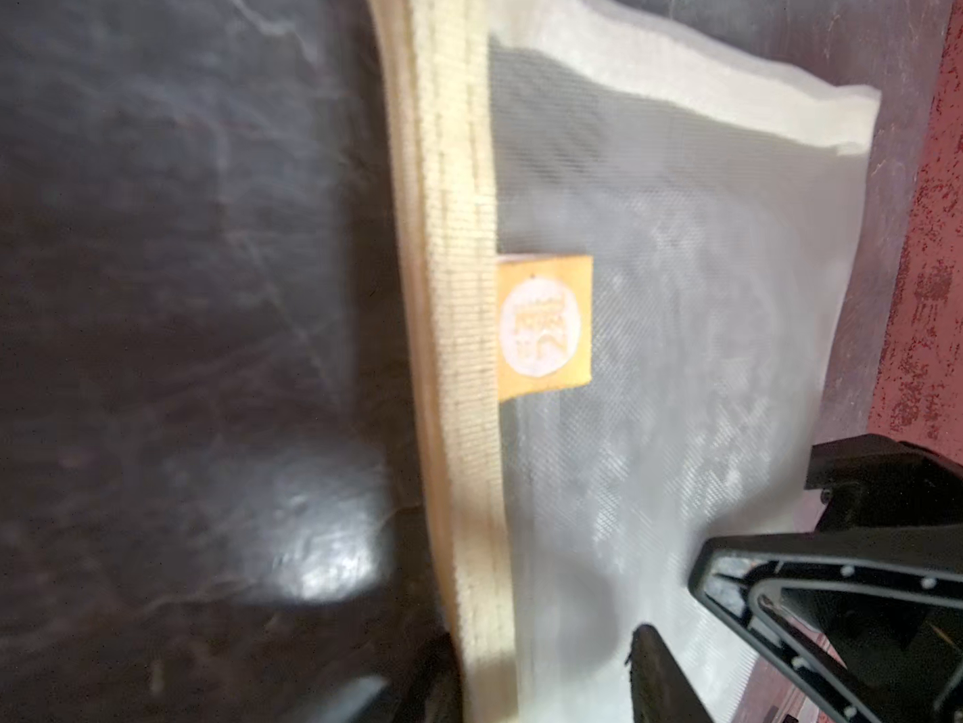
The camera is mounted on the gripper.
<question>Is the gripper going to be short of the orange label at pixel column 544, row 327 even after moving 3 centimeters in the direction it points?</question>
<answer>nope</answer>
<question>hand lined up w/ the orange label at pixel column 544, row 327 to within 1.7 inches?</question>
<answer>nope</answer>
